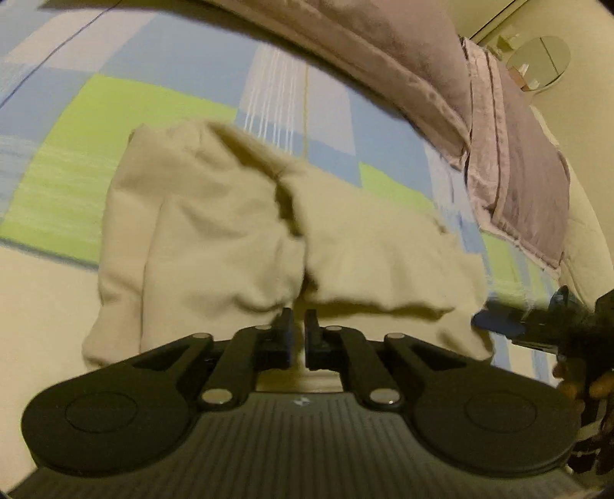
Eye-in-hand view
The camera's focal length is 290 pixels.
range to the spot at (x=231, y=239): 169 mm
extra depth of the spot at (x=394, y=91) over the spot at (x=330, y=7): 104 mm
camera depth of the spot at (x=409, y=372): 72 mm
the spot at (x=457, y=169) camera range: 472 mm
